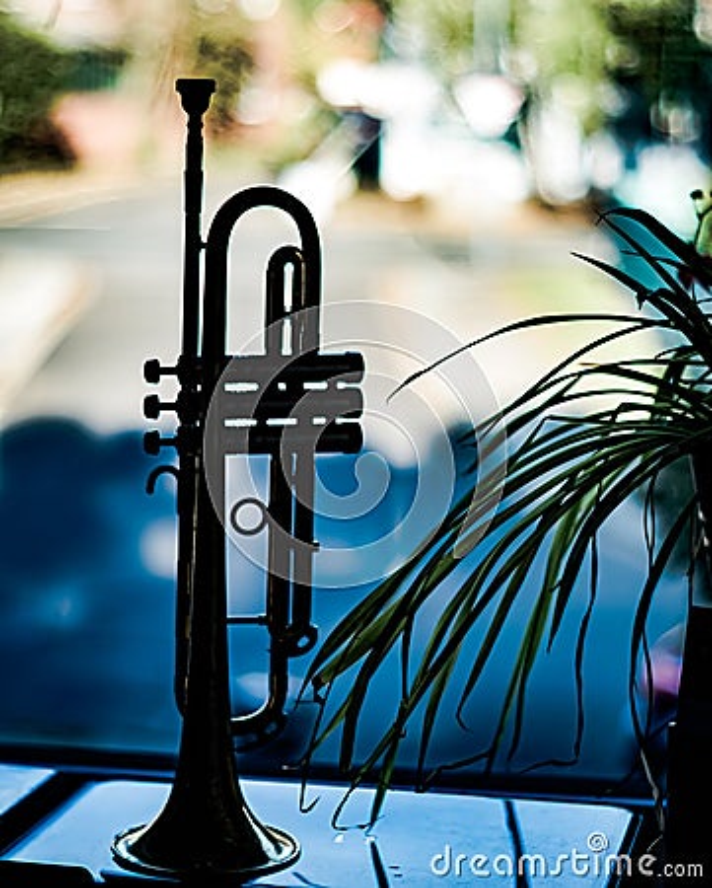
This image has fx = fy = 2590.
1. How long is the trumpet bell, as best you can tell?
Approx. 0.4 feet
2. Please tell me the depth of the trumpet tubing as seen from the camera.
Approx. 5.7 feet
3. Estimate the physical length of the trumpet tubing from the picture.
Approx. 1.7 feet
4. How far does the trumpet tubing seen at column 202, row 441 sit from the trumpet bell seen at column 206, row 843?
Approx. 0.9 feet
